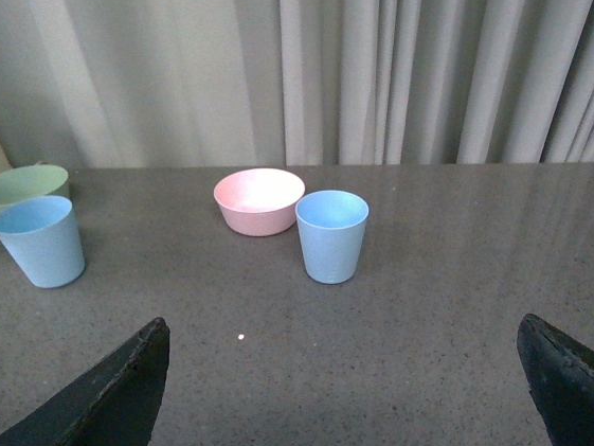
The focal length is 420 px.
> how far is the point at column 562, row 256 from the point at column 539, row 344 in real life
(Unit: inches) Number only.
19.0
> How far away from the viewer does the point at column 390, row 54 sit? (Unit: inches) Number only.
23.9
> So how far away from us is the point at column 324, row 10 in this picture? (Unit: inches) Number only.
23.7
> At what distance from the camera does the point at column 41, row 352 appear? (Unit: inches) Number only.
15.5
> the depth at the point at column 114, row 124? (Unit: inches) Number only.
27.5
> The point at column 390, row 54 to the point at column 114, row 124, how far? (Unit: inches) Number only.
17.7
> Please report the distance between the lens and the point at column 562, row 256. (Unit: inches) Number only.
19.4
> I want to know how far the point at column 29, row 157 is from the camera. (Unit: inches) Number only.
29.8
